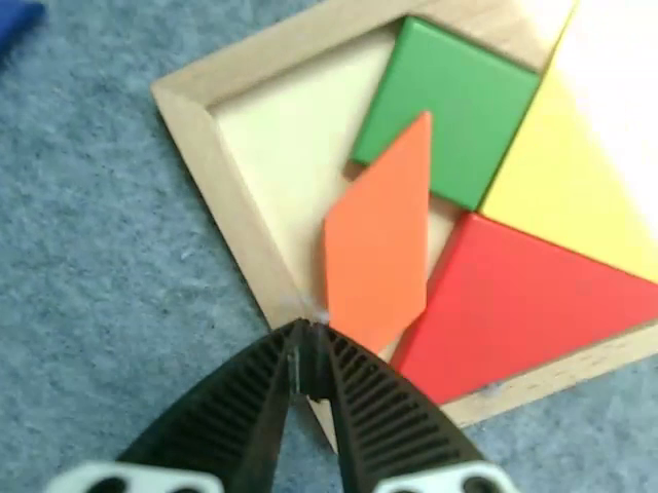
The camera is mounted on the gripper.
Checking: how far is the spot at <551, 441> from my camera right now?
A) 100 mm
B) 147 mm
B
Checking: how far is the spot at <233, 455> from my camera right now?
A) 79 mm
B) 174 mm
A
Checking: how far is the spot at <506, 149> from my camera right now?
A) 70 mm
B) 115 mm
B
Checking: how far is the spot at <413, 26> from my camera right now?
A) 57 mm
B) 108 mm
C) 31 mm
B
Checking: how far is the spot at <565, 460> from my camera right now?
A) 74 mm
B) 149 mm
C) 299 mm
B
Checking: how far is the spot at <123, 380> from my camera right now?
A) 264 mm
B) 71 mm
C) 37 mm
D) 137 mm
D
